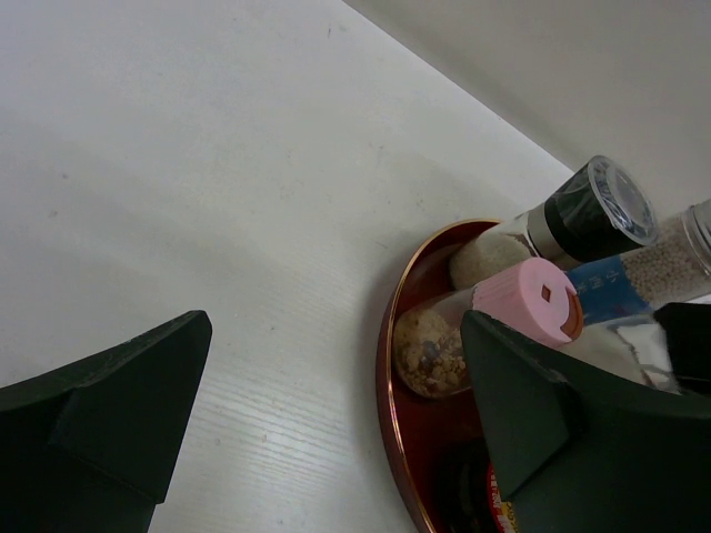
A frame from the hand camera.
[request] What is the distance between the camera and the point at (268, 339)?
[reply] 255 millimeters
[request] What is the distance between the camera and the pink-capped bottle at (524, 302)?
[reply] 208 millimeters
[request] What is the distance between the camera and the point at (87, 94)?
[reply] 262 millimeters
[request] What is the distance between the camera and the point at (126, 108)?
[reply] 271 millimeters
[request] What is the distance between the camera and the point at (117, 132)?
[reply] 261 millimeters
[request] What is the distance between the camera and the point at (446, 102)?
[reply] 469 millimeters
